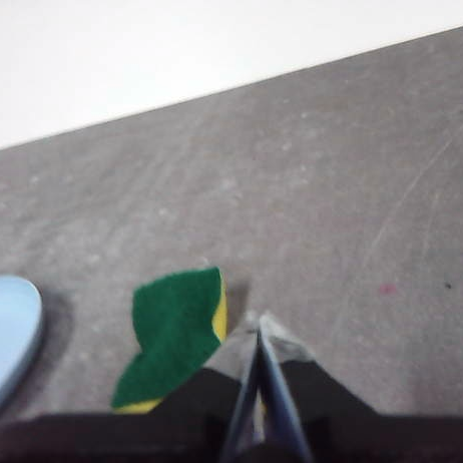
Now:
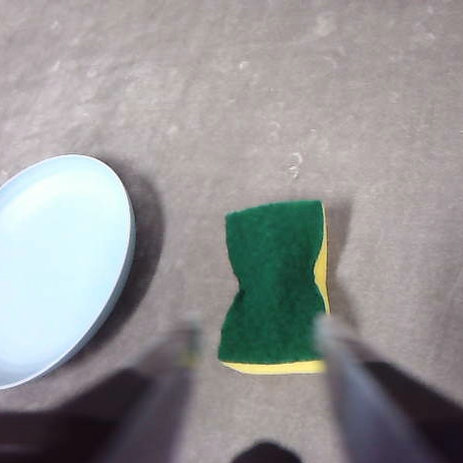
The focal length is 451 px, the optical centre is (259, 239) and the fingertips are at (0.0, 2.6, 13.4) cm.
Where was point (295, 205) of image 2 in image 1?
[196, 273]
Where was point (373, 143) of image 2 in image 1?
[265, 244]
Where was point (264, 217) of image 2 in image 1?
[168, 284]
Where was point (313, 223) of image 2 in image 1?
[212, 283]
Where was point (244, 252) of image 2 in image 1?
[147, 314]
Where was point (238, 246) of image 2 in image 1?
[142, 311]
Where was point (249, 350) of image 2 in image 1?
[144, 388]
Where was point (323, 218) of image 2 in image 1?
[221, 282]
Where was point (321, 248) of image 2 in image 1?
[219, 303]
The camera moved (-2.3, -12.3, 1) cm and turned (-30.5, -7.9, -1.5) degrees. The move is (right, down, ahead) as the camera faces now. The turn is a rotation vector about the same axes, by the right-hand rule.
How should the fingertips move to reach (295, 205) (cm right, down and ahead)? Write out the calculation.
Match in image 1: (196, 273)
Lens distortion: small
Without the rotation = (196, 273) rotated by (30.5, 7.9, 1.5) degrees = (259, 17)
Disparity in y = 17 - 205 = -188 px
Pixels from centre = 17 - 239 = -222 px
Depth = (focal length × move down - pixels from centre × move ahead) / disparity = (451 × (-12.3) - (-222) × 1) / (-188) = (-5547.3 - (-222)) / (-188) = -5325.3 / (-188) = 28.3 cm
Right of the camera = (x - centre x) × depth / focal length = (295 - 259) × 28.3 / 451 = 2.3 cm
Down from the camera = (y - centre y) × depth / focal length = (205 - 239) × 28.3 / 451 = -2.1 cm
Offset = (right, down, depth) - fingertips = (2.3, -2.1, 28.3) - (0.0, 2.6, 13.4) = (2.3, -4.7, 14.9) cm
Between the fingers? no
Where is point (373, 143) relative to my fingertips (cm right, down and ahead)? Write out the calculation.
Match in image 1: (265, 244)
Lens distortion: small
Without the rotation = (265, 244) rotated by (30.5, 7.9, 1.5) degrees = (339, -21)
Disparity in y = -21 - 143 = -164 px
Pixels from centre = -21 - 239 = -260 px
Depth = (focal length × move down - pixels from centre × move ahead) / disparity = (451 × (-12.3) - (-260) × 1) / (-164) = (-5547.3 - (-260)) / (-164) = -5287.3 / (-164) = 32.2 cm
Right of the camera = (x - centre x) × depth / focal length = (373 - 259) × 32.2 / 451 = 8.1 cm
Down from the camera = (y - centre y) × depth / focal length = (143 - 239) × 32.2 / 451 = -6.9 cm
Offset = (right, down, depth) - fingertips = (8.1, -6.9, 32.2) - (0.0, 2.6, 13.4) = (8.1, -9.5, 18.8) cm
Between the fingers? no
